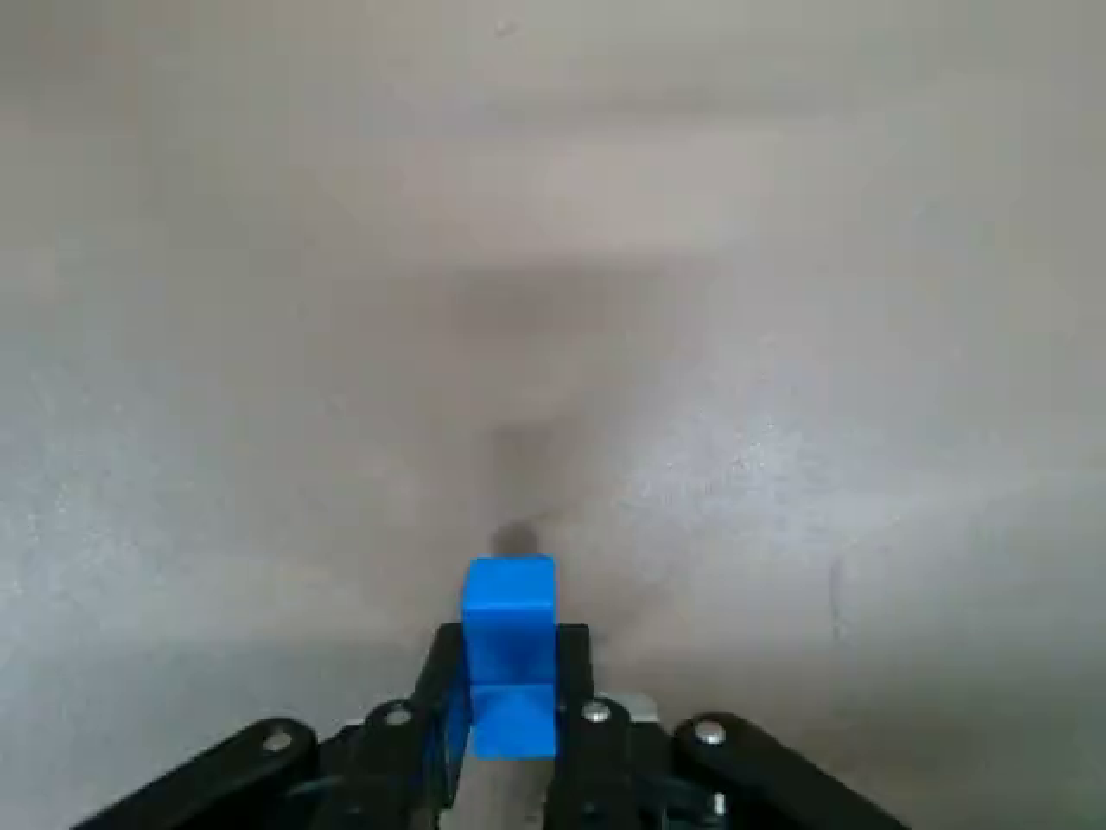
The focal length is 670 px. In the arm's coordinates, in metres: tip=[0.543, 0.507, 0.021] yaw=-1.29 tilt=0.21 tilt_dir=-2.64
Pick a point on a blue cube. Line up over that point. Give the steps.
Blue cube: at (510, 606)
Going straight down, the gripper lands at: (518, 652)
Offset right in the image ≈ -0.002 m
Offset up in the image ≈ 0.023 m
Image right, in the arm's axes = (cos(yaw), sin(yaw)) = (cos(-1.29), sin(-1.29)) = (0.277, -0.961)
Image up, in the arm's axes = (-sin(yaw), cos(yaw)) = (0.961, 0.277)
Move = offset right × image right + offset up × image up = -0.002 × (0.277, -0.961) + 0.023 × (0.961, 0.277) = (0.022, 0.008) m
Target = tip + move = (0.543, 0.507) + (0.022, 0.008) = (0.565, 0.515) m
Length of the move = √(0.022² + 0.008²) = 0.023 m
Lined up to begin with (within 0.02 m)? 0.023 ≥ 0.02, so no
